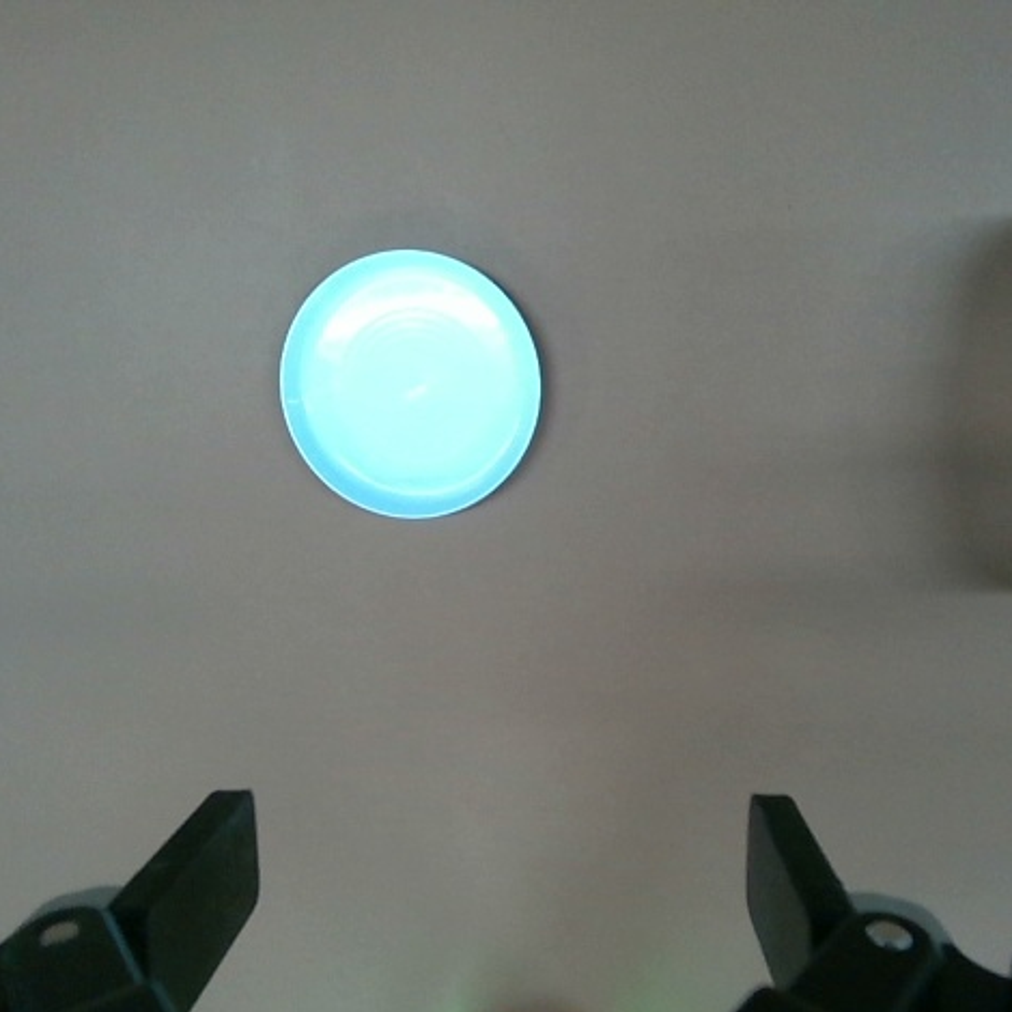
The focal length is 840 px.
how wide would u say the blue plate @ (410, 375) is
18.5 centimeters
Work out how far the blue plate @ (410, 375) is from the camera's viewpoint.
59.6 centimeters
